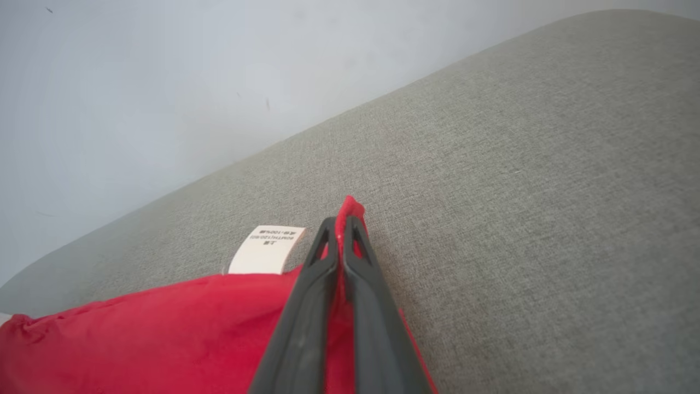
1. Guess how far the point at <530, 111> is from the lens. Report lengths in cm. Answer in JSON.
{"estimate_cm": 18.0}
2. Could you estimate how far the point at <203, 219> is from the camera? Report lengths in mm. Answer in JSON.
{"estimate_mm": 224}
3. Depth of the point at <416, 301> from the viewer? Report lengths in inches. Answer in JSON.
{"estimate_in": 4.8}
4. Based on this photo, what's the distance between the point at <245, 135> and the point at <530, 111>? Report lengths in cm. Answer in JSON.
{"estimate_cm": 40.8}
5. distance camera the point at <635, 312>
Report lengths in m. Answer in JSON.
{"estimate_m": 0.094}
